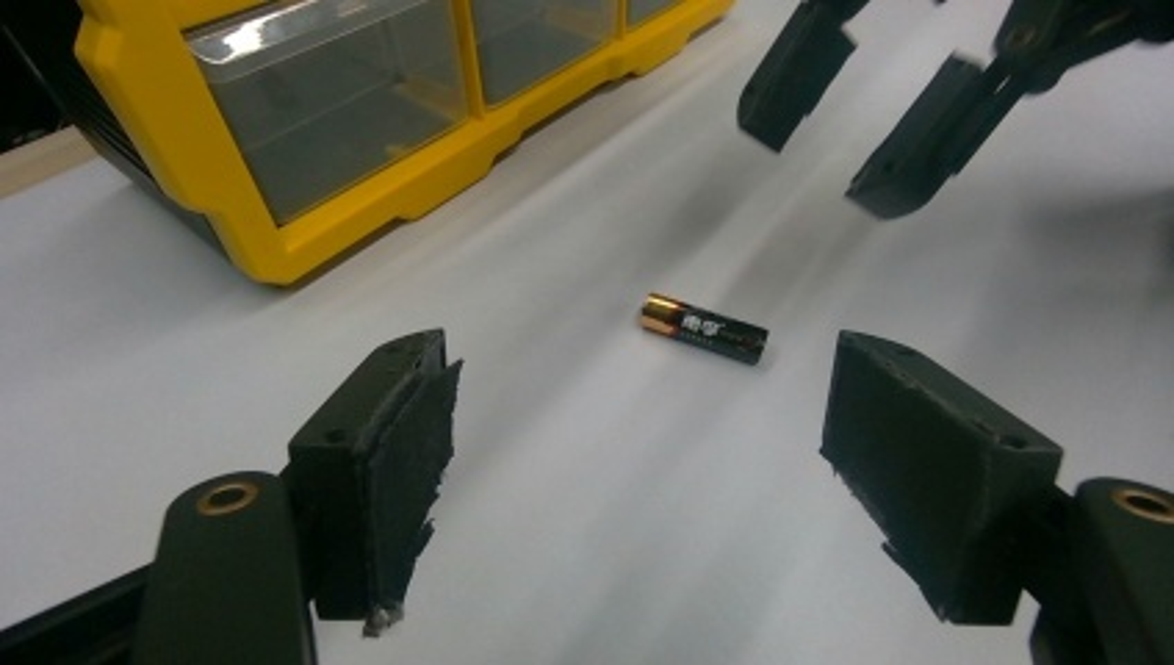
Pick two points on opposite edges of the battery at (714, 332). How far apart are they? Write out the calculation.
Actual size ≈ 4.9 cm
Edge pixels: (642, 308), (763, 349)
Apparent size = √((763 − 642)² + (349 − 308)²) = 128 px
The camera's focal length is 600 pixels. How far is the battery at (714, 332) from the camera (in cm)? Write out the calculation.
Depth = focal length × actual size ÷ apparent size = 600 × 4.9 ÷ 128 = 23.0 cm
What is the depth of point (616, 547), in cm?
19.2
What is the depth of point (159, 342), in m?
0.248
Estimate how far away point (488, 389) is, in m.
0.232
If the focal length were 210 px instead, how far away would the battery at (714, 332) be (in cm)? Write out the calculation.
Depth = focal length × actual size ÷ apparent size = 210 × 4.9 ÷ 128 = 8.0 cm
